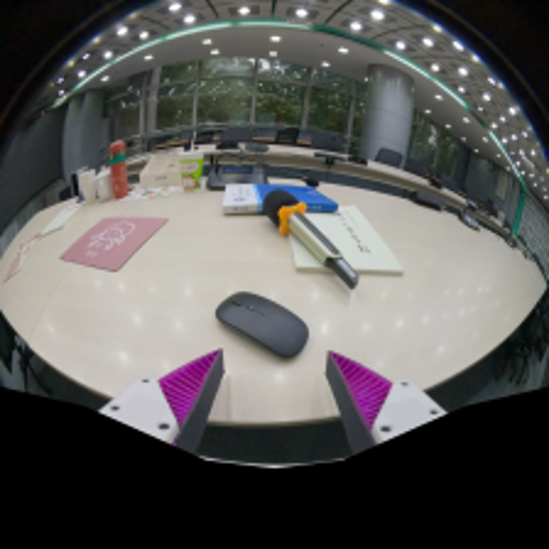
Q1. Quick one: the spot at pixel <376, 138> or the spot at pixel <251, 273>, which is farther out from the camera?
A1. The spot at pixel <376, 138>.

Q2. i need the depth for the spot at pixel <351, 116>
A2. ~431cm.

Q3. Who is nearer to the camera, the spot at pixel <403, 145> or the spot at pixel <221, 248>?
A3. The spot at pixel <221, 248>.

Q4. Which object lies further away from the lens, the spot at pixel <258, 123> or the spot at pixel <189, 229>?
A4. The spot at pixel <258, 123>.

Q5. distance the spot at pixel <251, 273> and the spot at pixel <403, 145>
A5. ~436cm.

Q6. How long would a straight line from the spot at pixel <351, 116> to the spot at pixel <376, 138> be?
A6. ~211cm.

Q7. Find the distance between the spot at pixel <221, 248> and the spot at pixel <258, 123>.
A7. ~533cm.

